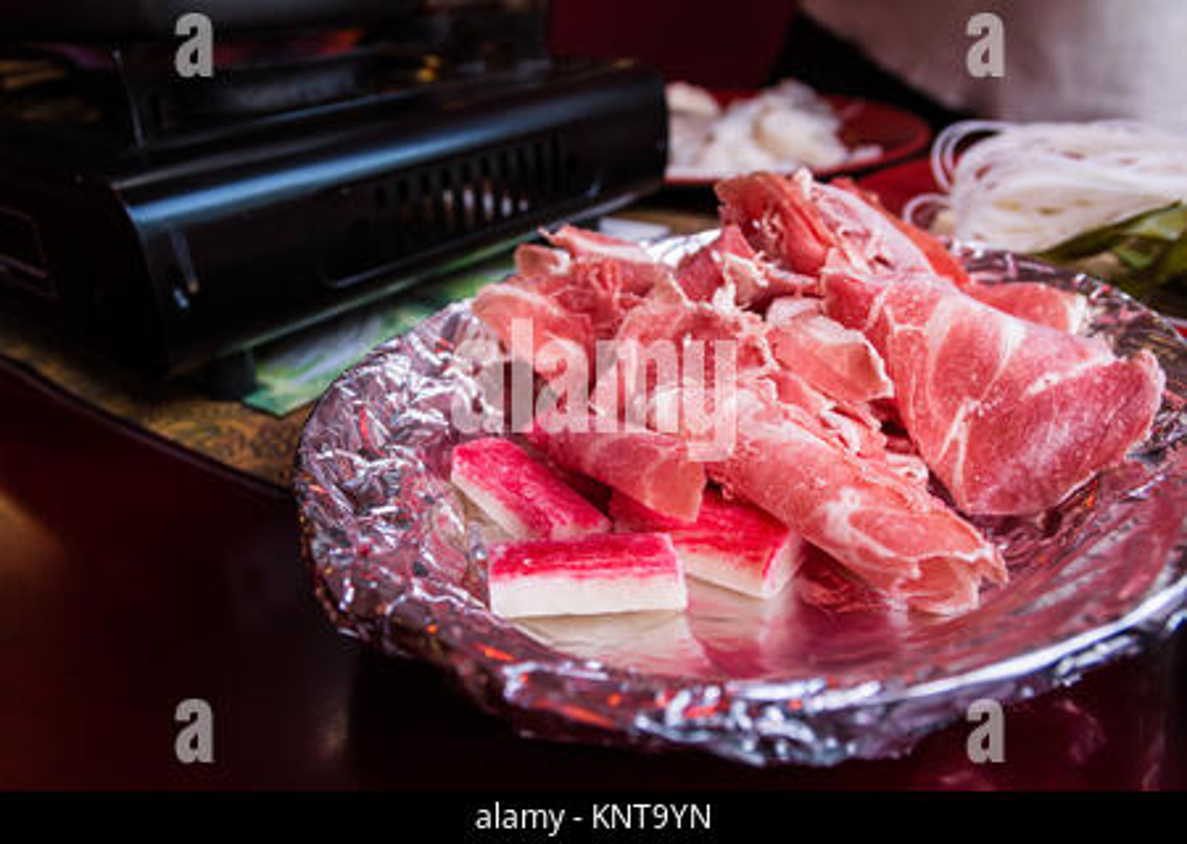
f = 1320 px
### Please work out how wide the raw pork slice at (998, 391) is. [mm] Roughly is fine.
I'd say 51 mm.

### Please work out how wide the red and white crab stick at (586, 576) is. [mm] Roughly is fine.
I'd say 19 mm.

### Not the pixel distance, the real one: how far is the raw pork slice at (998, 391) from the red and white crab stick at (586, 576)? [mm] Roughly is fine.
Roughly 128 mm.

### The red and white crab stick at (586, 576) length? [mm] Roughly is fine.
It comes to about 47 mm.

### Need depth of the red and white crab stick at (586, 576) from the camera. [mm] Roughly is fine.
Maybe 321 mm.

